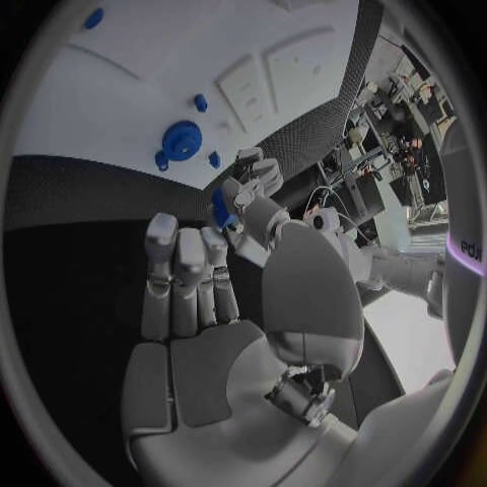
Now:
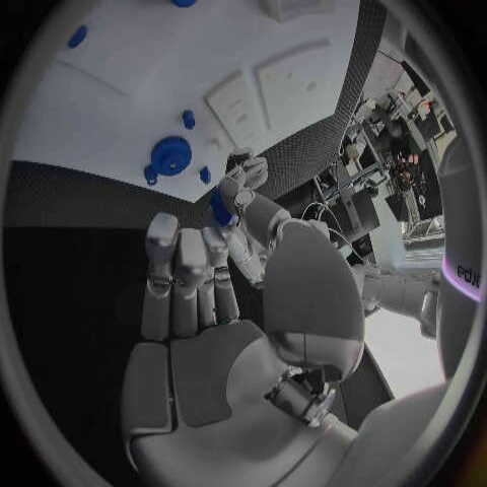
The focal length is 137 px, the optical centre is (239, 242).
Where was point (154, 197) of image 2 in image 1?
[163, 185]
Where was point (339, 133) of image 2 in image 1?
[342, 116]
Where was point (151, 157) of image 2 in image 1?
[162, 143]
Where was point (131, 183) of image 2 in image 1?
[141, 171]
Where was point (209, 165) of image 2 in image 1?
[218, 150]
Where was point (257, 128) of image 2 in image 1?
[265, 111]
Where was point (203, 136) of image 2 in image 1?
[213, 120]
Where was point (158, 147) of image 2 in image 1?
[170, 132]
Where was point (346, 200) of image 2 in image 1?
[350, 184]
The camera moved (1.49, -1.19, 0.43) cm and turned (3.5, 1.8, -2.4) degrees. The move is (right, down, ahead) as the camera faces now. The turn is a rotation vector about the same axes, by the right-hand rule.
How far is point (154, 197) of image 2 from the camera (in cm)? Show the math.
Same point in image 1: (163, 185)
Lens distortion: too large to triangulate
Depth by eye ≈ 24.7 cm
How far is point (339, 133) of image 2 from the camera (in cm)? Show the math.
Same point in image 1: (342, 116)
Lens distortion: too large to triangulate
Depth by eye ≈ 27.8 cm
